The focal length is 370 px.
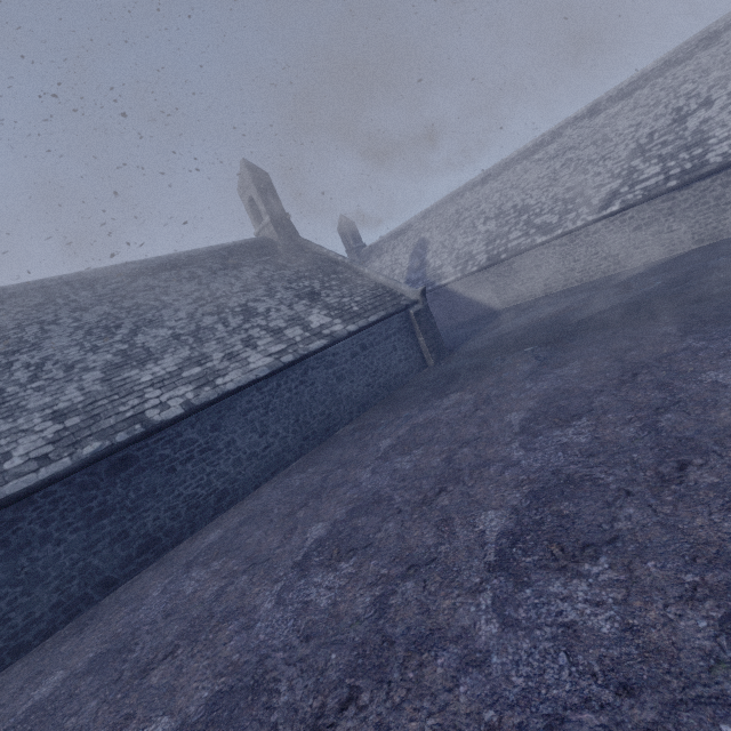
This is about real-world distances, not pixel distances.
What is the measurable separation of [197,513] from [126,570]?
1766mm

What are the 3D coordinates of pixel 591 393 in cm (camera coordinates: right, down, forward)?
(458, 57, 742)

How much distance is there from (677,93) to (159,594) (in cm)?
2781

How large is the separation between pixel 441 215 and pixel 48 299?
25377 millimetres

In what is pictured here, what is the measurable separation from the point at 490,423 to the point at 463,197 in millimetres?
24603

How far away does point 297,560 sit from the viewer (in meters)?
6.20

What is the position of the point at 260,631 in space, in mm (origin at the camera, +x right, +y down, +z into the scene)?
(-1419, 3604, 4961)

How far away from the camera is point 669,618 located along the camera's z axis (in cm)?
306

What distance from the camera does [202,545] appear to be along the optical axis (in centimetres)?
838

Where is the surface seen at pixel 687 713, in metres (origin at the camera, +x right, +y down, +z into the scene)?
(2.19, 2.37, 2.49)

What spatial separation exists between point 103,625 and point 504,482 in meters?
7.81

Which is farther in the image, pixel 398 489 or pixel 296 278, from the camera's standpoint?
pixel 296 278

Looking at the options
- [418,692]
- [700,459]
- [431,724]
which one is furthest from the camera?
[700,459]

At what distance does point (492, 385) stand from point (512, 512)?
5.68 m

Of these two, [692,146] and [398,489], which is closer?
[398,489]

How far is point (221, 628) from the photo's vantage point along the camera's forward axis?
211 inches

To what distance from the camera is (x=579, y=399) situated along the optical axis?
24.3ft

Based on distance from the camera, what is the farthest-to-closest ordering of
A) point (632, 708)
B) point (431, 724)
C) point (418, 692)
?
1. point (418, 692)
2. point (431, 724)
3. point (632, 708)

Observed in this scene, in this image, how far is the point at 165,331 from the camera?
1187cm

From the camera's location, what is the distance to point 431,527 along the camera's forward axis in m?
5.53

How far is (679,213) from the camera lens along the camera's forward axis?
16.1 m

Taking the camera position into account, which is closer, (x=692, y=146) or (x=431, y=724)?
(x=431, y=724)

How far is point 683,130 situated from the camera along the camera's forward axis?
16.4 metres
